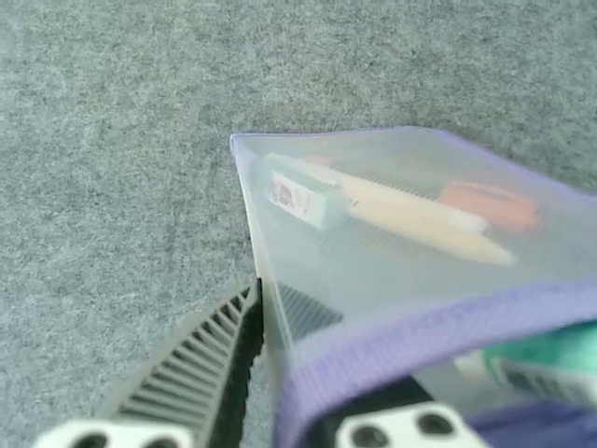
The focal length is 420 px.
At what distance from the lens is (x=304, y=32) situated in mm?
288

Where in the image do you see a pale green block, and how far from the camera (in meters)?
(303, 195), 0.246 meters

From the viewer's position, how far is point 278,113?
0.279 metres

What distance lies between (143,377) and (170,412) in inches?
0.48

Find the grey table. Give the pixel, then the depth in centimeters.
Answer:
[113,140], 27.3 centimeters

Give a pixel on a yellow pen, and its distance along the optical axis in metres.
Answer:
(420, 217), 0.234 metres

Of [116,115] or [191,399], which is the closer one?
[191,399]

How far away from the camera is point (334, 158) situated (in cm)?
25.8

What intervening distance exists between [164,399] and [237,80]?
23.8cm

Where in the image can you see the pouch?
(392, 271)

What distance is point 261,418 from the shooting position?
24.8 centimetres

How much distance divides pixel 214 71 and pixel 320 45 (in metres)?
0.074

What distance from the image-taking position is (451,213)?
0.777 ft

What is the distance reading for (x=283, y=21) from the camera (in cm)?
28.9

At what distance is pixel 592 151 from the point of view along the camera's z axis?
27.8cm

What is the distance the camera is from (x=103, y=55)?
0.283 m

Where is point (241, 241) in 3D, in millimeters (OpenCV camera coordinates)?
(-35, 11, 265)

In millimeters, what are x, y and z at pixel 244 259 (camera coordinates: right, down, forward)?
(-32, 22, 263)

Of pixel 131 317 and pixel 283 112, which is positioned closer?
pixel 131 317

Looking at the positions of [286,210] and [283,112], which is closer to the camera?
[286,210]

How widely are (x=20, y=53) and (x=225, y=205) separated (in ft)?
0.573
